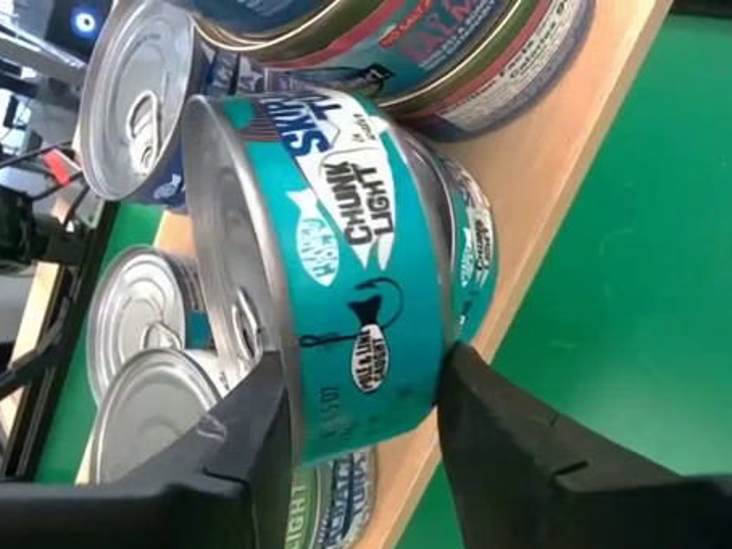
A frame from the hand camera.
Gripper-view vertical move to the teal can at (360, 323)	up
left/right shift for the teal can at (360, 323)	left by 0.4 centimeters
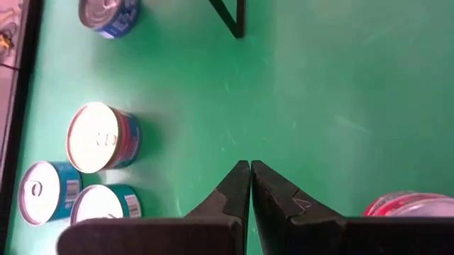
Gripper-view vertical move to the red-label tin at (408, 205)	down
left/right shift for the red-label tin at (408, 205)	right by 10.8 centimeters
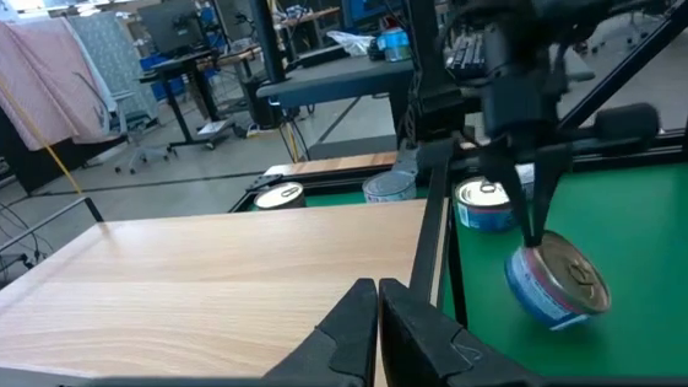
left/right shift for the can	right by 17.3 centimeters
